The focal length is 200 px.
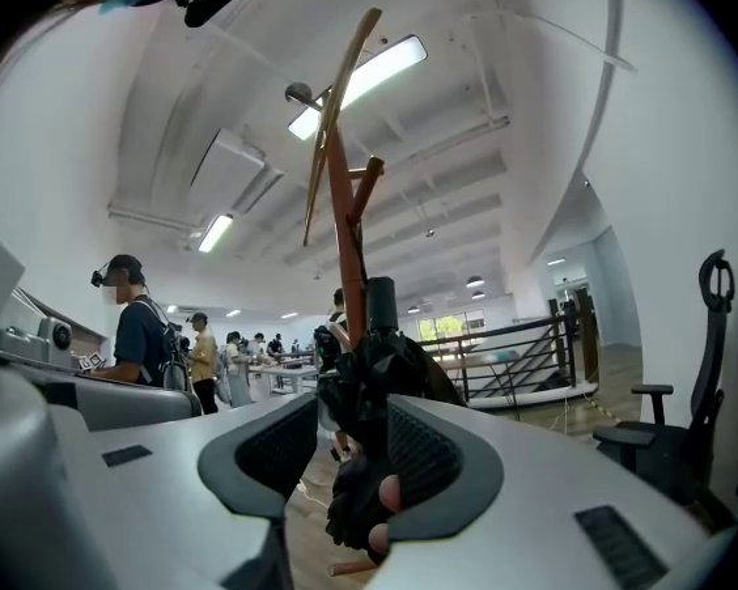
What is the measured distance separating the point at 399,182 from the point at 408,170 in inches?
10.86

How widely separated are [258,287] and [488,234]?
18.612 feet

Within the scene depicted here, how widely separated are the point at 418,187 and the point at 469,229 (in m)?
1.79

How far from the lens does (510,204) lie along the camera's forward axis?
3.30 meters

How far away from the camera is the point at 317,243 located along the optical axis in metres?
4.12

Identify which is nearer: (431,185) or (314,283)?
(431,185)

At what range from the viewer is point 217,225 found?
2176 mm

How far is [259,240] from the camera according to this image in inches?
144.91

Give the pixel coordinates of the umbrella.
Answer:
[377, 366]

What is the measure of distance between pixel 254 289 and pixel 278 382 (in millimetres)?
2251

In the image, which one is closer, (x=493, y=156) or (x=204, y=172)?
(x=204, y=172)

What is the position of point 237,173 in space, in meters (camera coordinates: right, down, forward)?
(-1.268, -1.202, 1.516)

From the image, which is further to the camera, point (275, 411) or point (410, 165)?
point (410, 165)

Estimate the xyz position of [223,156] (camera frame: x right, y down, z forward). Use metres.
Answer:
(-1.282, -1.253, 1.282)

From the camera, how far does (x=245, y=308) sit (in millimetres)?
3994

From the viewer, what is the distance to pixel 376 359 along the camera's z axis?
0.15m

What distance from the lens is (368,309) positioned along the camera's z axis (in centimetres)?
20.1

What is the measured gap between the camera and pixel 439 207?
3679 mm
